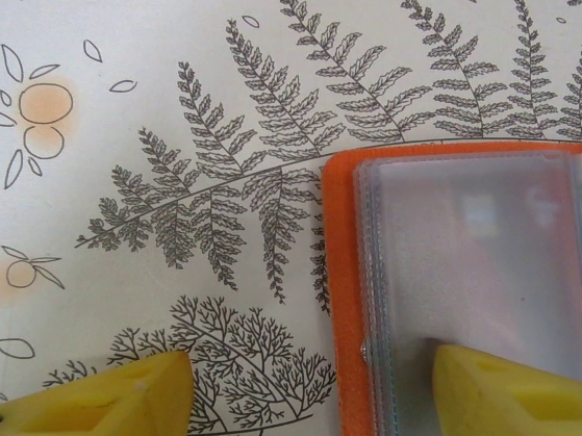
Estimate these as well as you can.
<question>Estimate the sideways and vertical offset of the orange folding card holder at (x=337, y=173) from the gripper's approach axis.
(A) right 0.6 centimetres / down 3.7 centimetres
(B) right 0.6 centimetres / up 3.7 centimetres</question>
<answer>B</answer>
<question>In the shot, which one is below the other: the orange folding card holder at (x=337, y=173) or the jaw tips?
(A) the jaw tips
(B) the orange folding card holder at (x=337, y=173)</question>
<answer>A</answer>
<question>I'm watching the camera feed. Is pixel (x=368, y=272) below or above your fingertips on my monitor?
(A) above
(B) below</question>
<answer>A</answer>
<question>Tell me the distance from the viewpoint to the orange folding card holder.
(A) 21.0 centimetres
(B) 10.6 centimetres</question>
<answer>B</answer>
